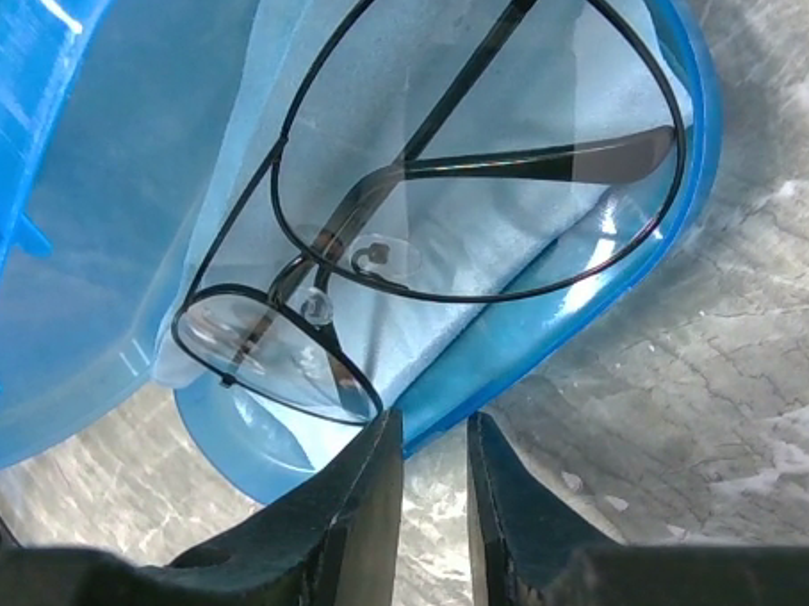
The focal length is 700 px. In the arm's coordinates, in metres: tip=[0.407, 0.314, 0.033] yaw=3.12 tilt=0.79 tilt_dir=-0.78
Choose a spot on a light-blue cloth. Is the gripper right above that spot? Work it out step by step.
Light-blue cloth: at (565, 82)
Going straight down, the gripper lands at: (447, 420)
Error right in the picture ≈ 0.026 m
Error up in the picture ≈ 0.069 m
Picture right, in the arm's axes = (cos(yaw), sin(yaw)) = (cos(3.12), sin(3.12)) = (-1.000, 0.022)
Picture up, in the arm's axes = (-sin(yaw), cos(yaw)) = (-0.022, -1.000)
Move = error right × picture right + error up × picture up = 0.026 × (-1.000, 0.022) + 0.069 × (-0.022, -1.000) = (-0.028, -0.068) m
Target = tip + move = (0.407, 0.314) + (-0.028, -0.068) = (0.379, 0.246) m
Distance to move = √((-0.028)² + (-0.068)²) = 0.074 m
Lined up (within 0.02 m)? 0.074 ≥ 0.02, so no
